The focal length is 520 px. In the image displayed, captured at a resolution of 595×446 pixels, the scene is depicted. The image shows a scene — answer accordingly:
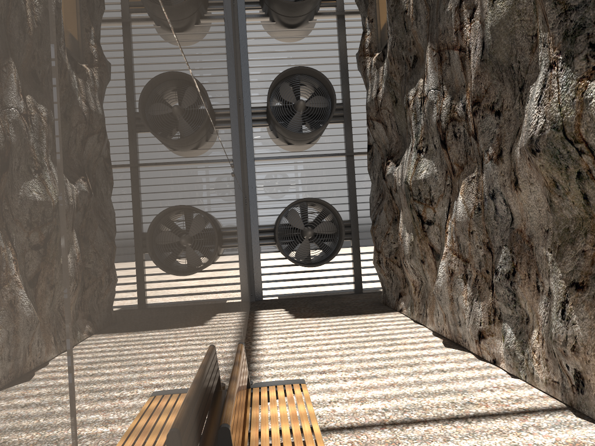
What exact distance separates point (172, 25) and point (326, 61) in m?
11.8

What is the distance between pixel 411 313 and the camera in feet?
29.8

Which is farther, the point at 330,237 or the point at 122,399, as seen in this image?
the point at 330,237

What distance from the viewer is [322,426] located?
4300 mm

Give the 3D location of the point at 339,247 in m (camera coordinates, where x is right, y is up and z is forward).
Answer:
(0.96, -0.56, 11.86)

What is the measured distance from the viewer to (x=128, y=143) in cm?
133

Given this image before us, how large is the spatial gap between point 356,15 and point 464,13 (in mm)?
7816

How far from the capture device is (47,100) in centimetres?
82

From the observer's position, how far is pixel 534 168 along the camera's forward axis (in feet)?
15.0

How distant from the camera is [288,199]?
518 inches

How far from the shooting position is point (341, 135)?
13263mm

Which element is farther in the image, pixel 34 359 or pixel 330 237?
pixel 330 237

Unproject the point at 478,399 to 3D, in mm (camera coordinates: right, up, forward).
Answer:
(1655, -1618, 4712)

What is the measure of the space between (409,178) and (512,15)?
327cm

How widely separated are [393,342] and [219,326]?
4.32 m

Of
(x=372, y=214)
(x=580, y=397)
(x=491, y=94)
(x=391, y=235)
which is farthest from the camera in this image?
(x=372, y=214)

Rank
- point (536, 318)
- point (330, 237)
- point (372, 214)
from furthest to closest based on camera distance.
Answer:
point (330, 237), point (372, 214), point (536, 318)

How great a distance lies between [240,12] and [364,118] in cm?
417

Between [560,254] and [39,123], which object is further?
[560,254]

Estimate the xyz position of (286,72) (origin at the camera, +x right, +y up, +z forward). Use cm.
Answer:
(-25, 348, 1195)

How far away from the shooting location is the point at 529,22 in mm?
4727

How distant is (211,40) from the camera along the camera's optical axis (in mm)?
4431

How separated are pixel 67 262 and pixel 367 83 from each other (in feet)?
34.3
